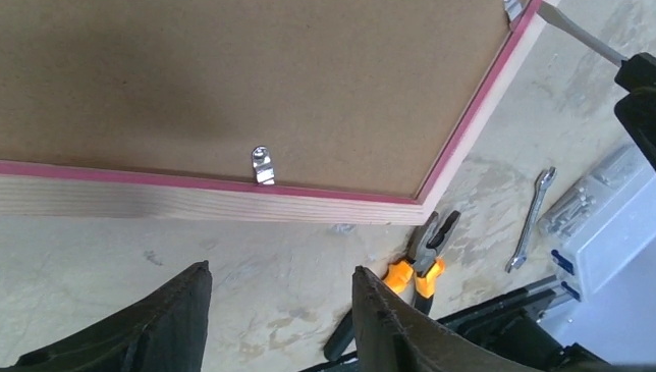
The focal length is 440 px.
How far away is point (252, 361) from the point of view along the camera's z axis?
28.2cm

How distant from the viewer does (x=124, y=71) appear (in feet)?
0.432

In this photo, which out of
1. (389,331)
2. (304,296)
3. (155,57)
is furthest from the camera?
(304,296)

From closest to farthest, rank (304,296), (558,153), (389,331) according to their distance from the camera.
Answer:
(389,331), (304,296), (558,153)

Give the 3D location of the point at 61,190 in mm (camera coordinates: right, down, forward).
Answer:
(-87, 1, 137)

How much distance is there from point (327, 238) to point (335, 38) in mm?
122

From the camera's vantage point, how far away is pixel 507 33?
224 mm

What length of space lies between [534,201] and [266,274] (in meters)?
0.260

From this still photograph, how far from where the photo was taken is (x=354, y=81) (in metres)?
0.185

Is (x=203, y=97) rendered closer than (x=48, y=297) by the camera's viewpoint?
Yes

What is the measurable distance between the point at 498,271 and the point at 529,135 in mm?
173

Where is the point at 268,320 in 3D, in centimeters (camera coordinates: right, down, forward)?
(-3.7, 8.3, 26.6)

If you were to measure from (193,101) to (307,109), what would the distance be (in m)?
0.048

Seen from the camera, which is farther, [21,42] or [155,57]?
[155,57]

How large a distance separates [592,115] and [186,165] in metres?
0.332

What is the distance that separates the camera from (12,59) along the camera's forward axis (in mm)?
114

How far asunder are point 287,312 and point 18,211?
17.4 centimetres

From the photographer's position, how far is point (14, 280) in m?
0.159

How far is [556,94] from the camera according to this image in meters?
0.309

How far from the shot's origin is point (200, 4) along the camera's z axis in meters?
0.134

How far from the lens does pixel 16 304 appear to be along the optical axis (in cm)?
16.4

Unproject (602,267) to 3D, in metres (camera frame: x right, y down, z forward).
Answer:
(0.289, 0.086, 0.471)

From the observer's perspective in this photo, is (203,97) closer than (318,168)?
Yes
